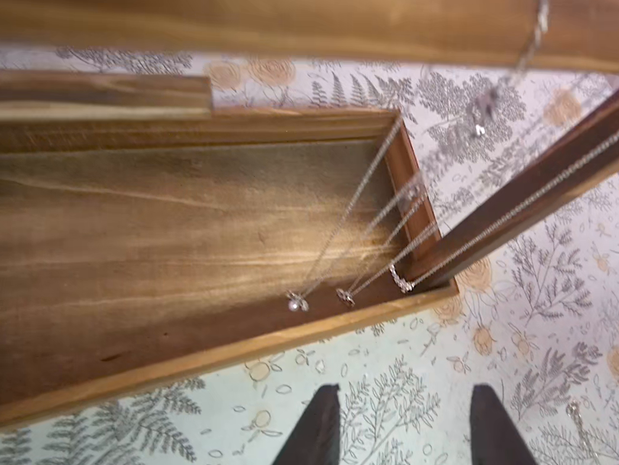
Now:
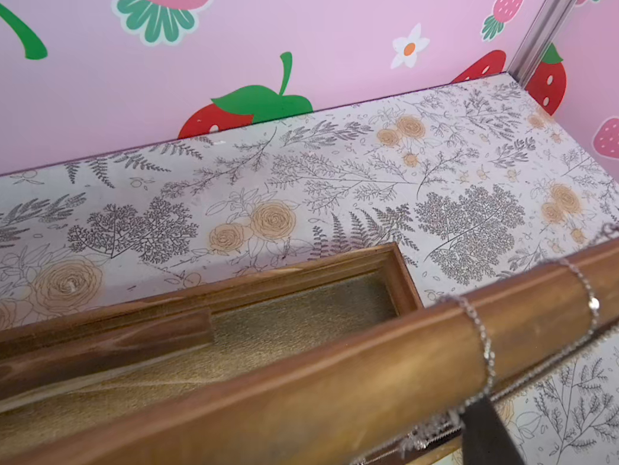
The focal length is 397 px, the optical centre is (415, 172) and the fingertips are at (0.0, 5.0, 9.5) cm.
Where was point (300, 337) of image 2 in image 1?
[294, 183]
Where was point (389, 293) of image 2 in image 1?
[386, 160]
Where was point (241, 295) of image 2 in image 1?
[237, 129]
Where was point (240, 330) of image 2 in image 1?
[234, 165]
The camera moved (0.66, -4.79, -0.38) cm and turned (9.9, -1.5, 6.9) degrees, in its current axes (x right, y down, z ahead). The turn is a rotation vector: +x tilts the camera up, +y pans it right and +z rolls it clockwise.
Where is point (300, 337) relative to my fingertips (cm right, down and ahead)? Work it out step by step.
Same point in image 1: (294, 183)
Lens distortion: small, but non-square pixels can throw off triangulation
Depth by eye: about 29.6 cm
Right of the camera: about -8.5 cm
Down from the camera: about 11.4 cm
Offset = (right, down, depth) - fingertips = (-8.5, 11.4, 29.6) - (0.0, 5.0, 9.5) = (-8.5, 6.4, 20.1) cm
Between the fingers? no
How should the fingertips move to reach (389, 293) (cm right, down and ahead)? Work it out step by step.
Same point in image 1: (386, 160)
Lens distortion: small, but non-square pixels can throw off triangulation
Depth by eye: about 33.7 cm
Right of the camera: about -2.2 cm
Down from the camera: about 9.6 cm
Offset = (right, down, depth) - fingertips = (-2.2, 9.6, 33.7) - (0.0, 5.0, 9.5) = (-2.2, 4.6, 24.2) cm
Between the fingers? no
